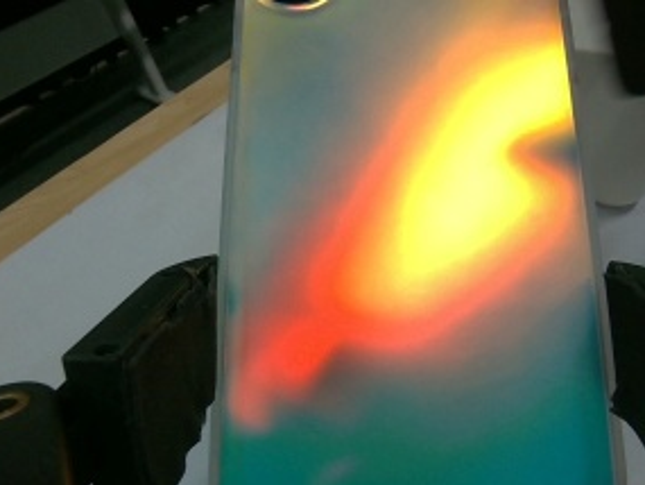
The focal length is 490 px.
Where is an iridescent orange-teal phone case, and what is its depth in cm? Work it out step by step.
Pixel: (413, 422)
Endpoints: (220, 271), (596, 271)
Span in pixels = 596 - 220 = 376 px
True span ≈ 6.3 cm
Depth = focal length * true span / span in pixels = 490 * 6.3 / 376 = 8.2 cm
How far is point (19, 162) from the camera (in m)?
1.65
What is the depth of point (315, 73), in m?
0.09
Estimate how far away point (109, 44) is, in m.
1.57
